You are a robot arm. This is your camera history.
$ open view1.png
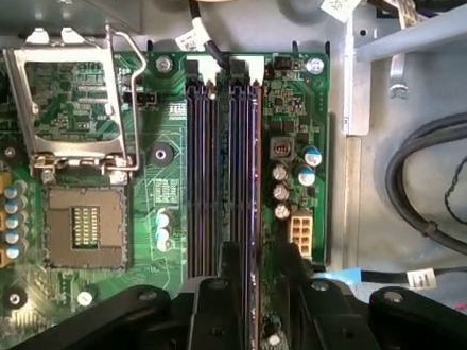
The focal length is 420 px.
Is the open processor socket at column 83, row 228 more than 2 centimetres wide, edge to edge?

Yes

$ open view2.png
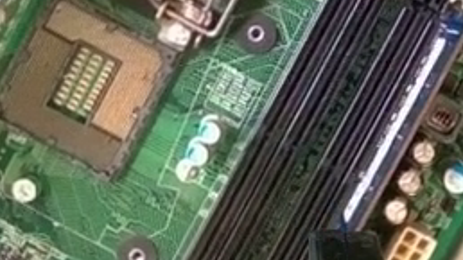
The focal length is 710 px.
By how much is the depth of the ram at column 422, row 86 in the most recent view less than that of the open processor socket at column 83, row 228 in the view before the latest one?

3 centimetres

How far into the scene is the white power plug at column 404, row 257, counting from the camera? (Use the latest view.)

20 centimetres

